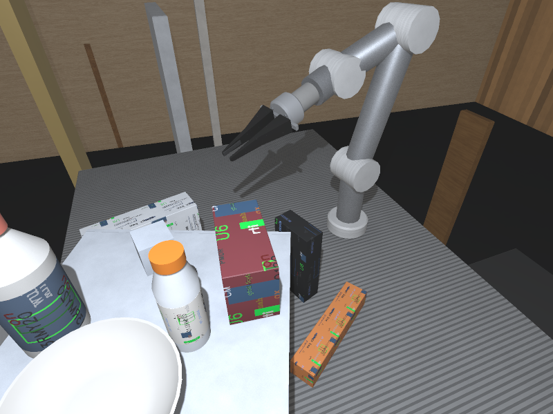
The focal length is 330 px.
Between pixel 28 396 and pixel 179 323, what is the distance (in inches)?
5.68

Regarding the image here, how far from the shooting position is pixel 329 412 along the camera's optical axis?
1.661 feet

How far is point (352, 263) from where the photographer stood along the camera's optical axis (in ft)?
2.466

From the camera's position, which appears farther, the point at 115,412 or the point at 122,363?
the point at 122,363

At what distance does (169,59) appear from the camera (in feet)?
5.434

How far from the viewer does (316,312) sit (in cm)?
64.9

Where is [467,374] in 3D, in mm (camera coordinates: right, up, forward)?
(316, -277, 549)

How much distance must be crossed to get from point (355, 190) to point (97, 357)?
0.582m

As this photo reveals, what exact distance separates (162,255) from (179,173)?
836 mm

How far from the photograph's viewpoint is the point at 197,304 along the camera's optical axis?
318 millimetres

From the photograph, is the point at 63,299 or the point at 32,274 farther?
the point at 63,299

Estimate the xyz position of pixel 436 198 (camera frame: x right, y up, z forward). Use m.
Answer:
(0.808, 0.044, 1.677)

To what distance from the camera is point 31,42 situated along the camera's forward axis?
52.20 inches

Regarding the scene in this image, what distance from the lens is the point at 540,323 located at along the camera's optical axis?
3.957ft

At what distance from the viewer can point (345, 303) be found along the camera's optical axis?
0.618m

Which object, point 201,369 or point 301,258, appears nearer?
point 201,369

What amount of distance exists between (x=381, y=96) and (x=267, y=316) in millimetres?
482
